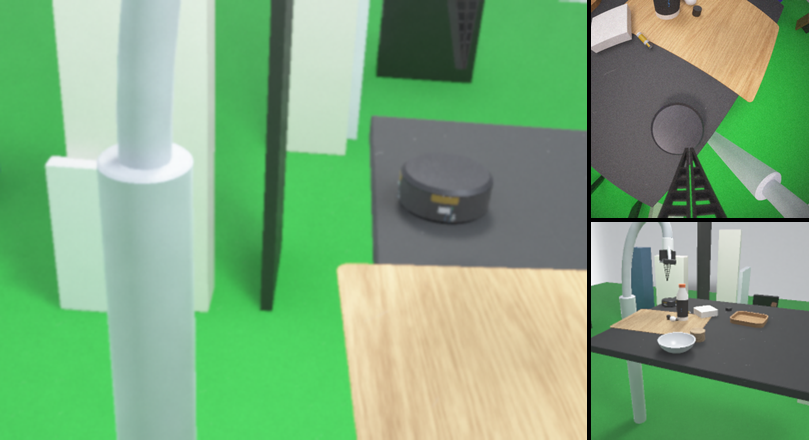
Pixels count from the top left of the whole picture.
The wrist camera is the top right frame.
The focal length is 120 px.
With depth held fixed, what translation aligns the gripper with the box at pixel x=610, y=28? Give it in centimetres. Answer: Lining the jaws up with the box at pixel x=610, y=28 requires a translation of 14.8 cm left and 15.5 cm up.
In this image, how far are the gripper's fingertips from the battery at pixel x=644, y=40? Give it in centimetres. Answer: The Euclidean distance from the gripper fingertips to the battery at pixel x=644, y=40 is 21.1 cm.
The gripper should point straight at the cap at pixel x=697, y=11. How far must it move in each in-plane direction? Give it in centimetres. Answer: The in-plane displacement between the gripper axis and the cap at pixel x=697, y=11 amounts to 1.9 cm right and 19.0 cm up.
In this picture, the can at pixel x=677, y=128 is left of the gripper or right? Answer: To line up with the can at pixel x=677, y=128, the gripper must shift left.
